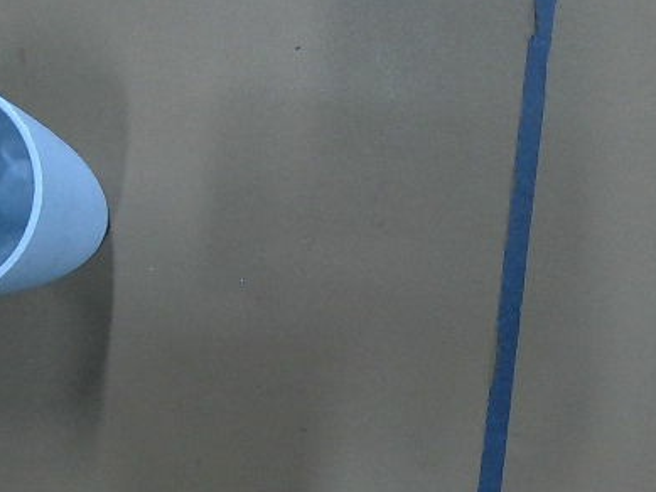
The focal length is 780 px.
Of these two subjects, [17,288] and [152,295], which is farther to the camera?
[152,295]

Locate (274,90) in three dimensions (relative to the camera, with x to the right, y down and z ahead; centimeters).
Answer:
(-2.5, -7.2, 36.3)

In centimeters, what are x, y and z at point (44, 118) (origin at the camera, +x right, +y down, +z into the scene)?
(-13.5, -6.1, 36.8)

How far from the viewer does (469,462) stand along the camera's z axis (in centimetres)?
35.0

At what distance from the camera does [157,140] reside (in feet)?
1.20

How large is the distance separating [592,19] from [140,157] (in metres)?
0.21

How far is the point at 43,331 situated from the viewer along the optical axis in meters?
0.36

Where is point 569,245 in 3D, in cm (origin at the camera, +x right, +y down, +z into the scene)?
(10.7, 0.0, 35.2)

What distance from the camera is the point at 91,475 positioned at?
1.176ft

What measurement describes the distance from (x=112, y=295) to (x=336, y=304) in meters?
0.10

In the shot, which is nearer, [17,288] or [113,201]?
[17,288]

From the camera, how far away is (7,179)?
0.34 metres

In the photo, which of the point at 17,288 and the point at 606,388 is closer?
the point at 17,288

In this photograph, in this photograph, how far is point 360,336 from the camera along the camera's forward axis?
1.166 feet

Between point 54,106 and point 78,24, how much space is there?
41mm

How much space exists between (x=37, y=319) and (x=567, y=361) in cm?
24.4

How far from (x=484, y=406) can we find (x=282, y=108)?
164mm

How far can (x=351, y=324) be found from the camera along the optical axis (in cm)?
35.6

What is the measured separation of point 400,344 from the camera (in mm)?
354

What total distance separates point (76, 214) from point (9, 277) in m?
0.05

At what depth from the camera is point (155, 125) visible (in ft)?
1.20
